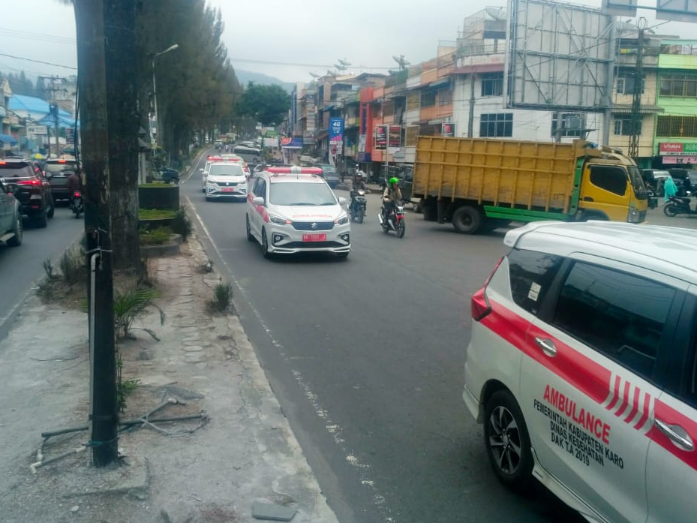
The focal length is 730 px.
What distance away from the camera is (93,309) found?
4.67 m

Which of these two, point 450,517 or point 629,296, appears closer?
point 629,296

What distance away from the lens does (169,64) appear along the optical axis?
4649 centimetres

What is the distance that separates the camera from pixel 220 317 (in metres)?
9.30

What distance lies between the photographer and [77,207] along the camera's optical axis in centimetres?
2248

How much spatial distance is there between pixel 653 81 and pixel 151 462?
4924 cm

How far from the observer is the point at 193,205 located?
3058 centimetres

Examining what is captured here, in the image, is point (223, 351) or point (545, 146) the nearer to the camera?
point (223, 351)

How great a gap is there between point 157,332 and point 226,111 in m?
70.9

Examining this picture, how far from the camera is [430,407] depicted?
6.35 m

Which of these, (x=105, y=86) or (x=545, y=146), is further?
(x=545, y=146)

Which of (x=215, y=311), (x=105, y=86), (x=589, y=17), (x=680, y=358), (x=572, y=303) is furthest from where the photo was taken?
(x=589, y=17)

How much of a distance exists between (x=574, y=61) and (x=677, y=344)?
2675 cm

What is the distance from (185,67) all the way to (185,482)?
48089 mm

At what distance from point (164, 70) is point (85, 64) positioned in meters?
44.5

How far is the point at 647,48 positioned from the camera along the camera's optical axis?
156 feet

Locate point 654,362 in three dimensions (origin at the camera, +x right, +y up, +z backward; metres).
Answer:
(1.39, -0.46, -3.37)

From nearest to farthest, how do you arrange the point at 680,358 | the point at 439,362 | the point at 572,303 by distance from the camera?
the point at 680,358 → the point at 572,303 → the point at 439,362

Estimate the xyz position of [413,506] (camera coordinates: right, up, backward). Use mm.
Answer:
(401, -1510, -4542)

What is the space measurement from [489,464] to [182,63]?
155ft

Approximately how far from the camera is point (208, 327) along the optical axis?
346 inches

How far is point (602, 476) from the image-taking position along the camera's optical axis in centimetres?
359

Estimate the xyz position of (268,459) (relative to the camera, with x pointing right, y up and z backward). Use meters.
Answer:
(-0.55, -1.37, -5.10)
